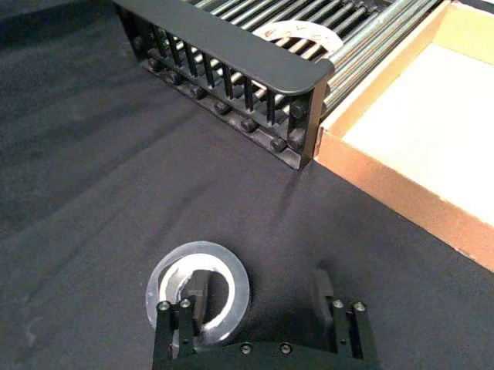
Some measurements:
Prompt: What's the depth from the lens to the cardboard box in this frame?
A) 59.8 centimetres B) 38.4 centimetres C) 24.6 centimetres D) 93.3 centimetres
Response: C)

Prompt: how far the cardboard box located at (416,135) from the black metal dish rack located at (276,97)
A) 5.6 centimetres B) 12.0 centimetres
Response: B)

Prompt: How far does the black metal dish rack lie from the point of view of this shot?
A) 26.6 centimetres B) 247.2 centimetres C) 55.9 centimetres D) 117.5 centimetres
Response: A)

